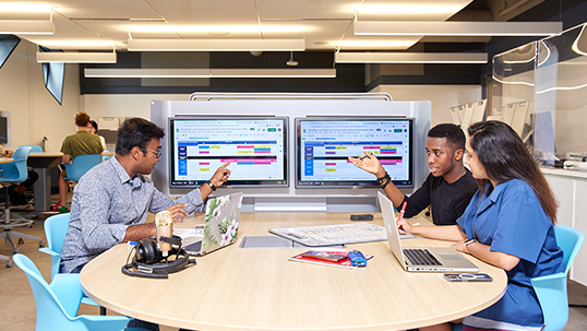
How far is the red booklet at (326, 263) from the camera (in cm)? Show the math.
Edge pixels: (287, 258), (370, 260)
Actual size across the view ≈ 28.3 cm
Size in pixels = √((370 − 287)² + (260 − 258)²) = 83 px
Focal length ≈ 420 px
Depth = focal length × actual size ÷ size in pixels = 420 × 28.3 ÷ 83 = 143.2 cm
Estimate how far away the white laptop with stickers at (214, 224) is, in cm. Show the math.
Edge pixels: (235, 193), (204, 255)
Actual size across the view ≈ 25.5 cm
Size in pixels = √((235 − 204)² + (255 − 193)²) = 69 px
Depth = focal length × actual size ÷ size in pixels = 420 × 25.5 ÷ 69 = 155.2 cm
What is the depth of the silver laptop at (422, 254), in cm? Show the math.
Edge pixels: (377, 192), (478, 270)
Actual size across the view ≈ 42.9 cm
Size in pixels = √((478 − 377)² + (270 − 192)²) = 128 px
Depth = focal length × actual size ÷ size in pixels = 420 × 42.9 ÷ 128 = 140.8 cm
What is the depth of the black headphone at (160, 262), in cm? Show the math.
Edge pixels: (121, 269), (196, 261)
Actual size across the view ≈ 23.7 cm
Size in pixels = √((196 − 121)² + (269 − 261)²) = 75 px
Depth = focal length × actual size ÷ size in pixels = 420 × 23.7 ÷ 75 = 132.7 cm
